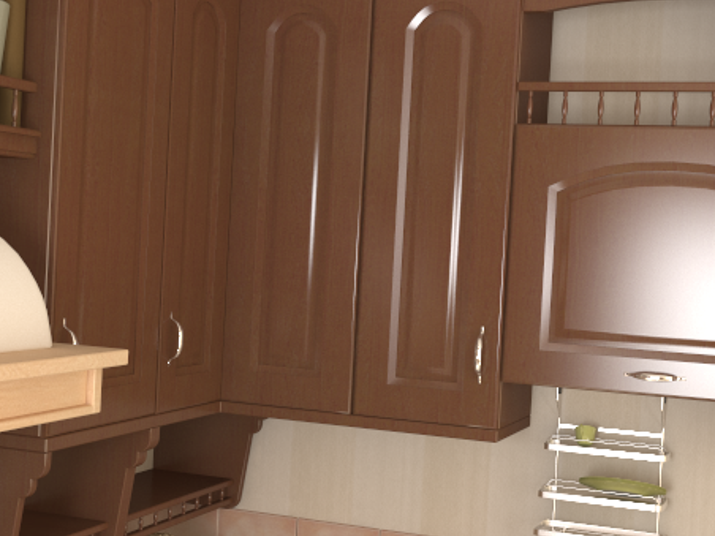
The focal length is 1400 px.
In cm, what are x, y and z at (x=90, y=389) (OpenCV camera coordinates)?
(-43, 20, 224)

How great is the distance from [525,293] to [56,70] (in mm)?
1026

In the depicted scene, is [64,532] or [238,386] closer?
[64,532]

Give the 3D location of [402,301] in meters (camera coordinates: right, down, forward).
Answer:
(0.09, 0.07, 2.88)

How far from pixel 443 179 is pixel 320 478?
824 millimetres

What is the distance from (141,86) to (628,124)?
3.49ft

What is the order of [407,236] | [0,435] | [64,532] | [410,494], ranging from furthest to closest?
1. [410,494]
2. [407,236]
3. [64,532]
4. [0,435]

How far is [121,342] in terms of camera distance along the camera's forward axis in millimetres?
2578

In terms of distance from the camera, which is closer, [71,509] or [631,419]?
[71,509]

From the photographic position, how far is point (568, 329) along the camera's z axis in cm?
277

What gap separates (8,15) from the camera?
2.30 meters

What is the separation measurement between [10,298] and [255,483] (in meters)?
1.32

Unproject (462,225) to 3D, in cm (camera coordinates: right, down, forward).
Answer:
(21, -9, 284)

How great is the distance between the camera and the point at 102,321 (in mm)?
2507

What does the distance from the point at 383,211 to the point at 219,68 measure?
454 mm

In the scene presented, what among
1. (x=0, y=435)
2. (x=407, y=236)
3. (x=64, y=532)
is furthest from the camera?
(x=407, y=236)

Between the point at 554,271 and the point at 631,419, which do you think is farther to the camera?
the point at 631,419

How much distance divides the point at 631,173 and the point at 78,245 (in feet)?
3.49

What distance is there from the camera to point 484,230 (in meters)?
2.82

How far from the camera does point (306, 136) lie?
116 inches

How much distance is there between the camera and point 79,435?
96.2 inches

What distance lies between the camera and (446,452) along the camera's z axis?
316cm

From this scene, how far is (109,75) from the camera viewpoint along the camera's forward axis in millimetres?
2482
